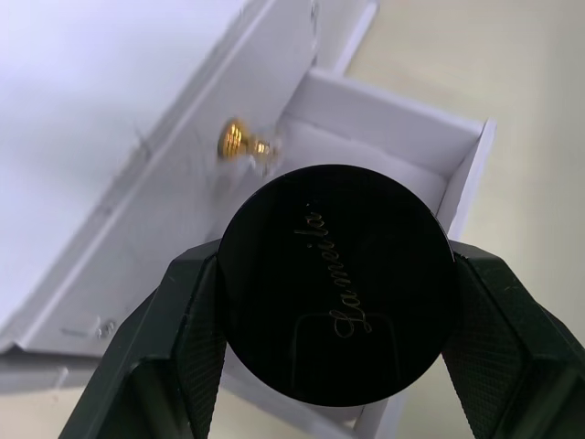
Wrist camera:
larger camera distance pixel (x=480, y=363) or the gold knob at pixel (x=233, y=139): the gold knob at pixel (x=233, y=139)
distance camera to pixel (x=150, y=202): 0.10 metres
pixel (x=485, y=413) depth from viewpoint: 0.07 metres
3D dist the gold knob at pixel (x=233, y=139) to pixel (x=217, y=35): 0.03 metres
pixel (x=490, y=363)/pixel (x=119, y=296) closer to camera: pixel (x=490, y=363)
distance camera to pixel (x=217, y=35): 0.10 metres
d(pixel (x=398, y=246), pixel (x=150, y=202)): 0.07 metres
Euclidean pixel (x=490, y=363)–pixel (x=485, y=413): 0.01 metres
